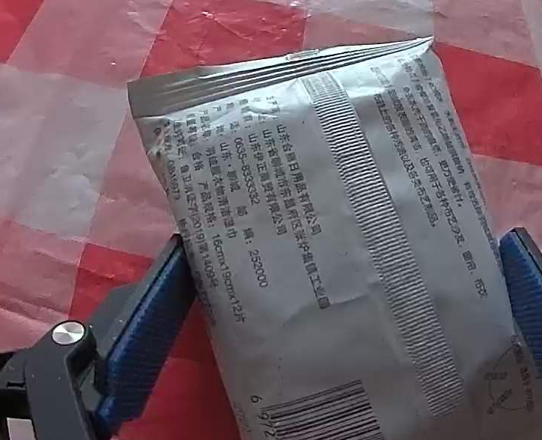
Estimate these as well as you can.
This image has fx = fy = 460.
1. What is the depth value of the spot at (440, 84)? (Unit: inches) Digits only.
4.7
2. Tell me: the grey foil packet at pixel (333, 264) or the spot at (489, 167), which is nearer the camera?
grey foil packet at pixel (333, 264)
